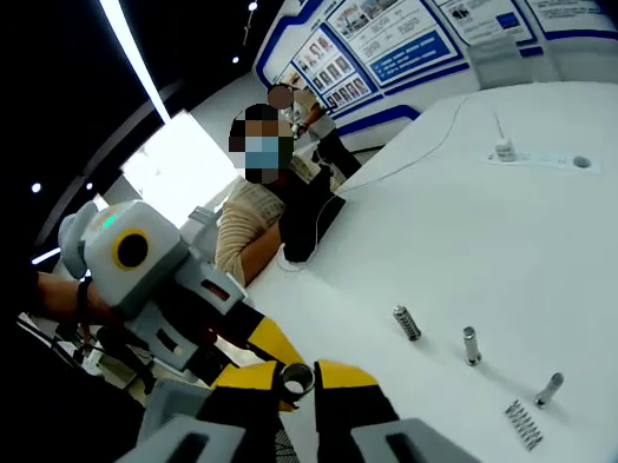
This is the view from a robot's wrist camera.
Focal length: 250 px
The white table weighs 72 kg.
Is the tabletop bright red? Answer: No, it's white.
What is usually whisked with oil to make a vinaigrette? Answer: Vinegar
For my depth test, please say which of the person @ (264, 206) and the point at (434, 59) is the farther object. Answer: The point at (434, 59)
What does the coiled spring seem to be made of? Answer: Metal wire
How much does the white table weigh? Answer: The white table weighs 72 kg.
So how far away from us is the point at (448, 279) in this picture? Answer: 28.2 cm
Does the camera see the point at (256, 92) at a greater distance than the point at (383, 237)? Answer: Yes
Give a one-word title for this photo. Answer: Robotics
